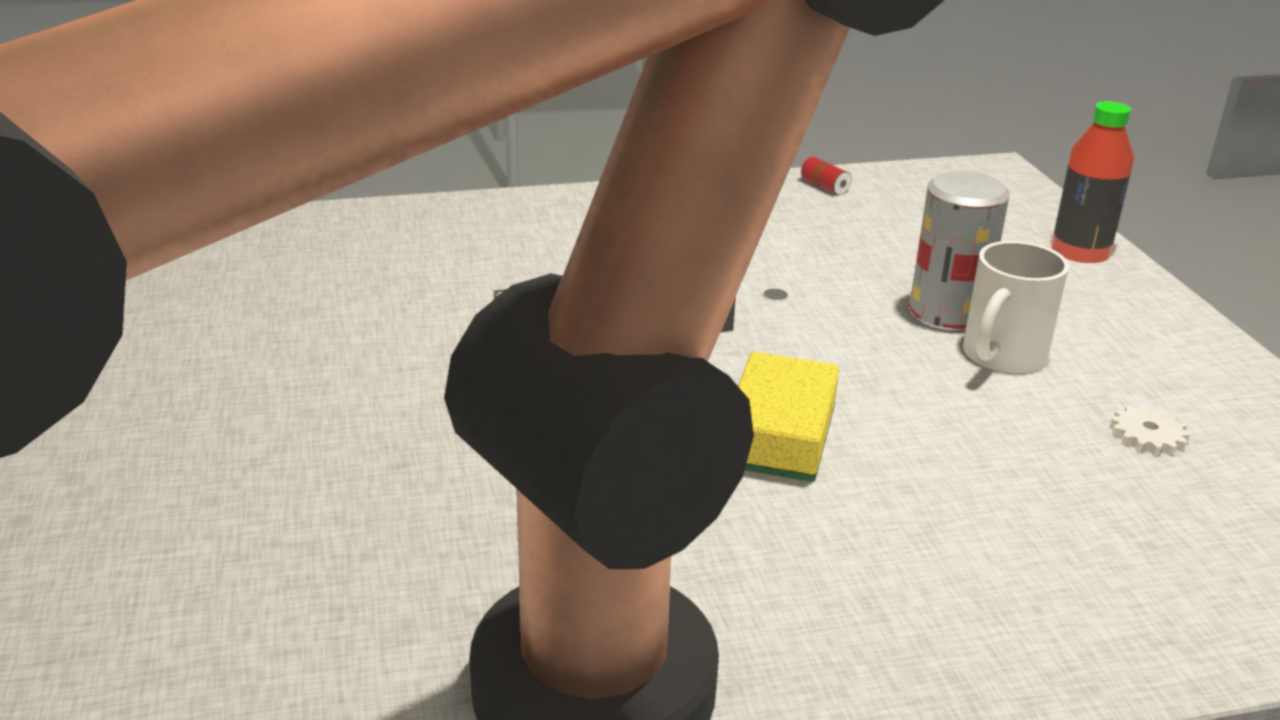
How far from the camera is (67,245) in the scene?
0.351 m

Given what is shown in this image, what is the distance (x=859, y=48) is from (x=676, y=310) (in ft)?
11.794

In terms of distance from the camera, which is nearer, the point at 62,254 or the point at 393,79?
the point at 62,254

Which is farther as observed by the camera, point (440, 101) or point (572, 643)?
point (572, 643)

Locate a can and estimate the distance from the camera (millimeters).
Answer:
[954, 245], 1024 millimeters

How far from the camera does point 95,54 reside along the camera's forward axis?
1.228ft

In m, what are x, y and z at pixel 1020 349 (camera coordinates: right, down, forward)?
(0.302, -0.008, 1.000)

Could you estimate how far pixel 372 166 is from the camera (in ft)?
1.430

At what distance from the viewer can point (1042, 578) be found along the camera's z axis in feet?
2.621

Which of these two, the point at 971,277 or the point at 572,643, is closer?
the point at 572,643

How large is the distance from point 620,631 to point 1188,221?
8.638ft

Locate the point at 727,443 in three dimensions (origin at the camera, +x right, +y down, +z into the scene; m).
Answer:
(0.041, 0.039, 0.592)

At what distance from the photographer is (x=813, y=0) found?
1.707 feet

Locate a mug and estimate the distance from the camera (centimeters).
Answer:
(1015, 306), 98.2 centimeters

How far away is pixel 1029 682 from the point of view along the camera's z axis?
2.366 ft

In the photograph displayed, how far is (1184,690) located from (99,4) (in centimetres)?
426.3

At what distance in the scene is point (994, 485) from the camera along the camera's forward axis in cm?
88.2

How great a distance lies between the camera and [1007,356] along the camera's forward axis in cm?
100.5

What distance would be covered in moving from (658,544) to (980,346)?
467mm
